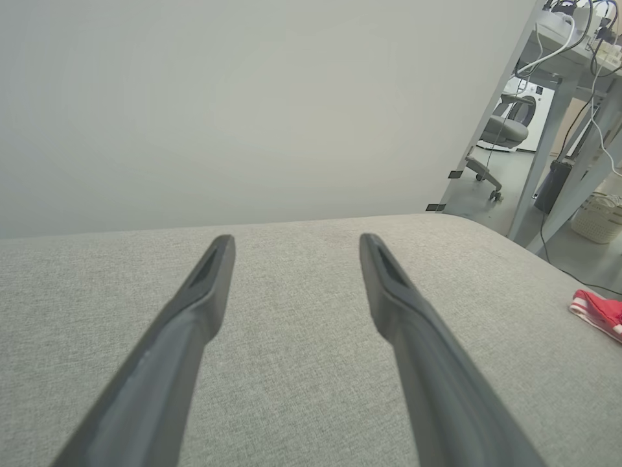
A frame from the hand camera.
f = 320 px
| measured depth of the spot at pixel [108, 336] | 202 millimeters. |
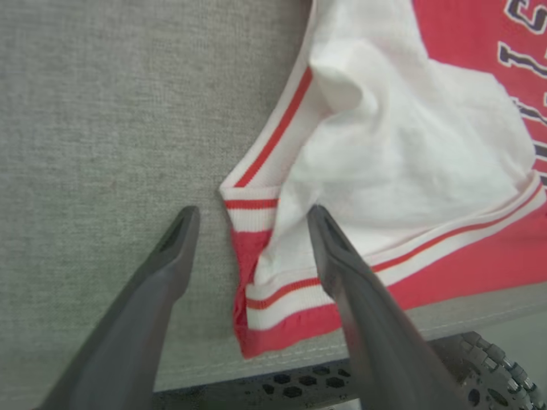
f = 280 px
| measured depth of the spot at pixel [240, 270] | 110 millimeters. |
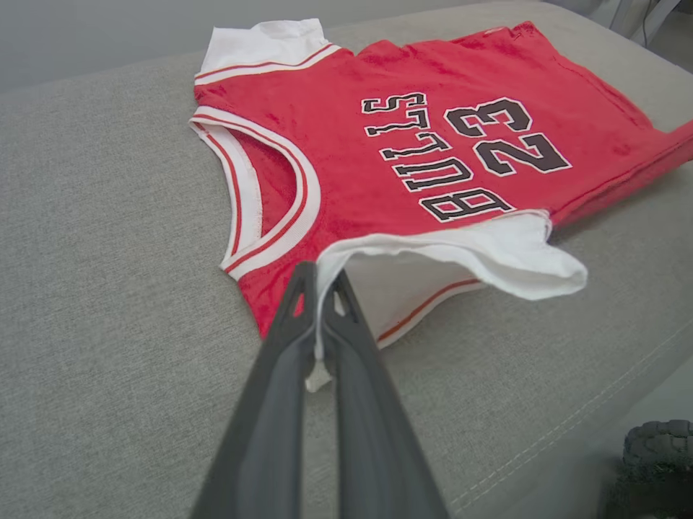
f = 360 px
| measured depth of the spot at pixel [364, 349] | 75 millimeters. |
